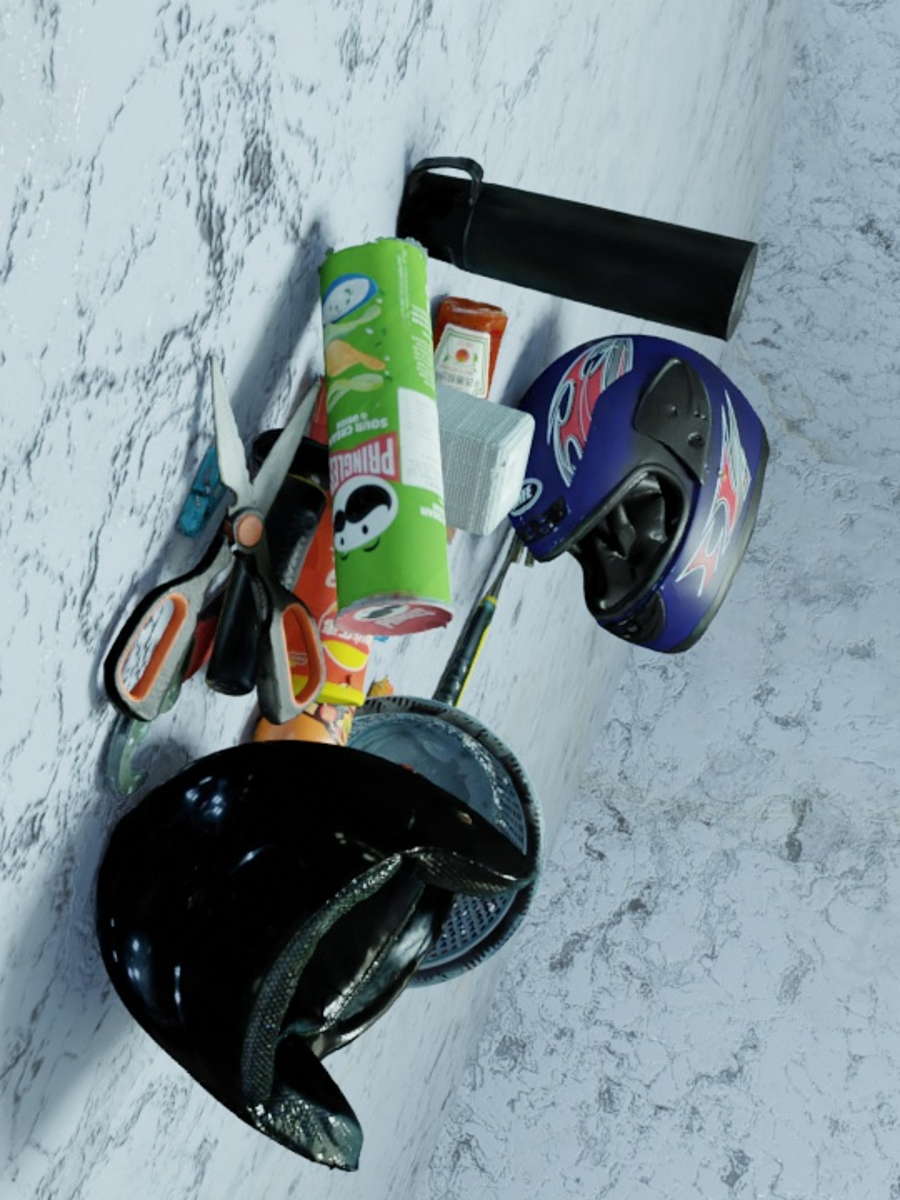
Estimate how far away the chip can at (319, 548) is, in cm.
100.3
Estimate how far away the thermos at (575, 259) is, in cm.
105.0
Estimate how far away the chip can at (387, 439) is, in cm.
92.0
